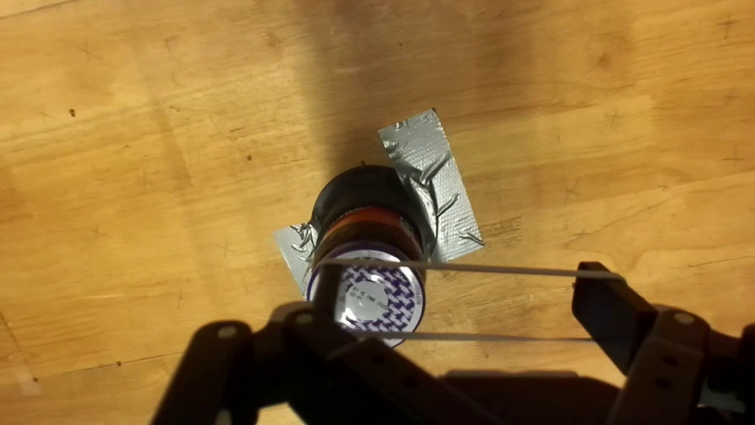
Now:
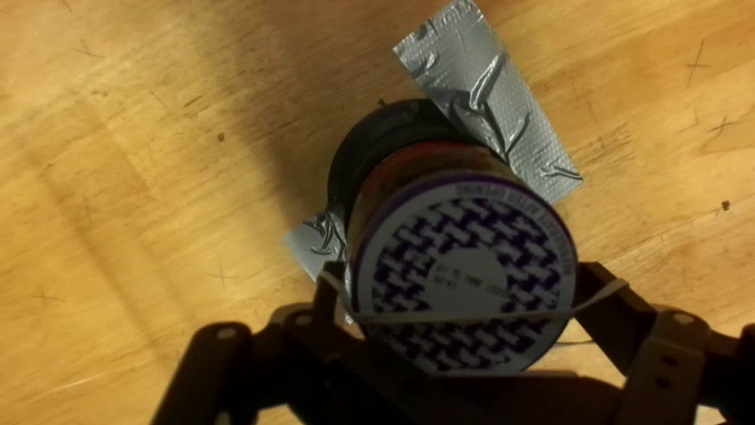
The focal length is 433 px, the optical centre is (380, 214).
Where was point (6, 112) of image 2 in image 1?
[106, 104]
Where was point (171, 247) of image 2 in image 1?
[195, 220]
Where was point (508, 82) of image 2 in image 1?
[449, 171]
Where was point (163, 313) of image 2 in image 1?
[177, 263]
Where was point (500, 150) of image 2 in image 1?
[433, 213]
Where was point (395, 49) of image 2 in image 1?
[379, 132]
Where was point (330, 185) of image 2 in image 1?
[314, 207]
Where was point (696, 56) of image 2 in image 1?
[573, 186]
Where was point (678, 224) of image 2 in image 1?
[539, 290]
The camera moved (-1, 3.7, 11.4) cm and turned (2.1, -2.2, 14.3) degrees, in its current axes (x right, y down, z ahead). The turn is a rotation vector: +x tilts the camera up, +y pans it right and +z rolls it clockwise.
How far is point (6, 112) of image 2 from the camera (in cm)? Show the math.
Same point in image 1: (106, 104)
Lens distortion: small
With the camera's turn undone = (106, 104) rotated by (-2.1, 2.2, -14.3) degrees = (114, 190)
Parallax in x = 114 - 6 = 108 px
Pixels from centre = 114 - 380 = -266 px
Depth = (focal length * move right - pixels from centre * move ahead) / parallax = (433 * (-1) - (-266) * 11.4) / 108 = (-433 - (-3032.4)) / 108 = 2599.4 / 108 = 24.1 cm
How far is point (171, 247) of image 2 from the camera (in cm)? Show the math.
Same point in image 1: (195, 220)
Lens distortion: small
With the camera's turn undone = (195, 220) rotated by (-2.1, 2.2, -14.3) degrees = (223, 278)
Parallax in x = 223 - 171 = 52 px
Pixels from centre = 223 - 380 = -157 px
Depth = (focal length * move right - pixels from centre * move ahead) / parallax = (433 * (-1) - (-157) * 11.4) / 52 = (-433 - (-1789.8)) / 52 = 1356.8 / 52 = 26.1 cm
